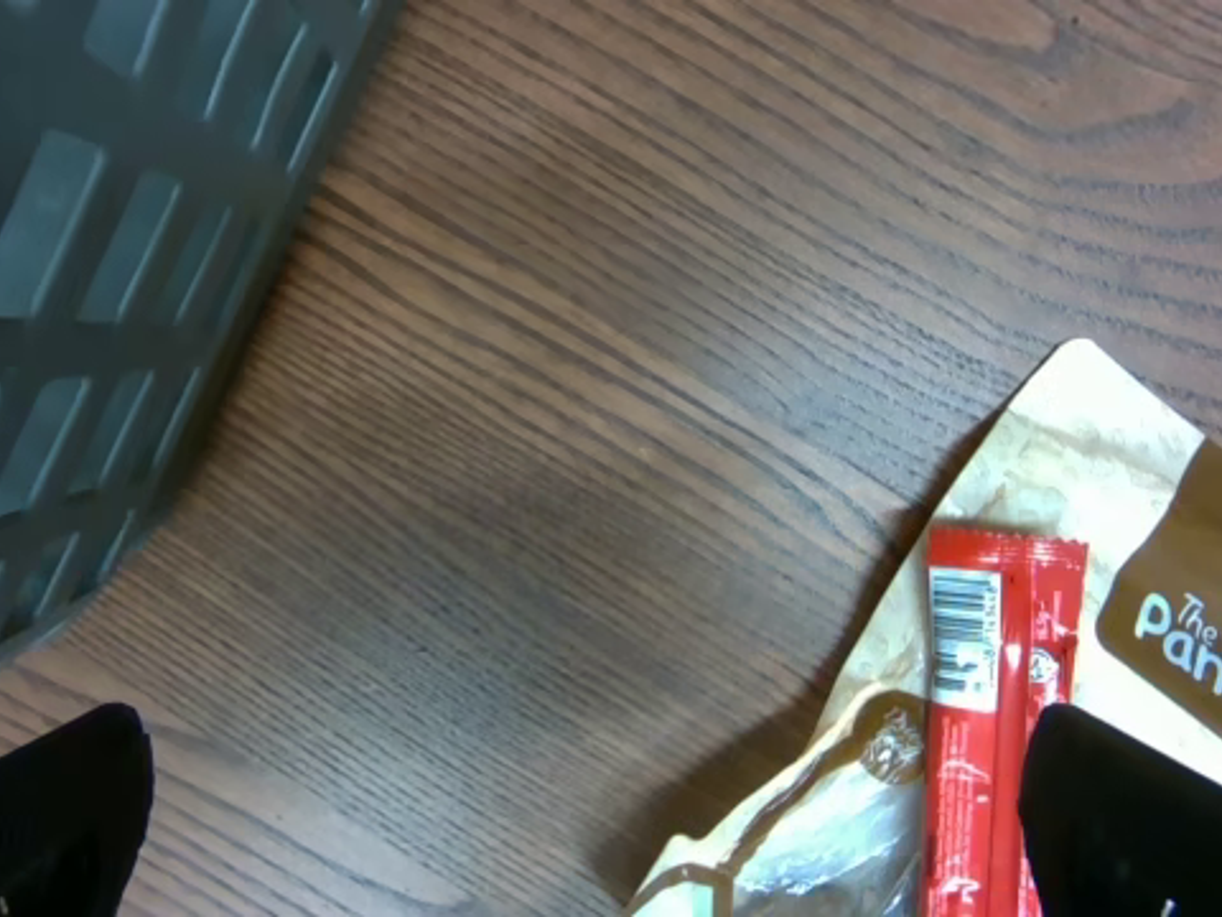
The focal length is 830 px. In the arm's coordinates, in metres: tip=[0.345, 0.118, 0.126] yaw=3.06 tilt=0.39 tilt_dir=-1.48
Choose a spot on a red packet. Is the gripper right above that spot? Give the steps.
Red packet: pixel (1004, 576)
Going straight down, the gripper lands at: (603, 550)
Offset right in the image ≈ 0.095 m
Offset up in the image ≈ 0.001 m
Image right, in the arm's axes = (cos(yaw), sin(yaw)) = (cos(3.06), sin(3.06)) = (-0.997, 0.082)
Image up, in the arm's axes = (-sin(yaw), cos(yaw)) = (-0.082, -0.997)
Move = offset right * image right + offset up * image up = 0.095 * (-0.997, 0.082) + 0.001 * (-0.082, -0.997) = (-0.095, 0.007) m
New position = tip + move = (0.345, 0.118) + (-0.095, 0.007) = (0.250, 0.125) m
Length of the move = sqrt((-0.095)^2 + 0.007^2) = 0.095 m
Lined up (within 0.02 m)? 0.095 >= 0.02, so no
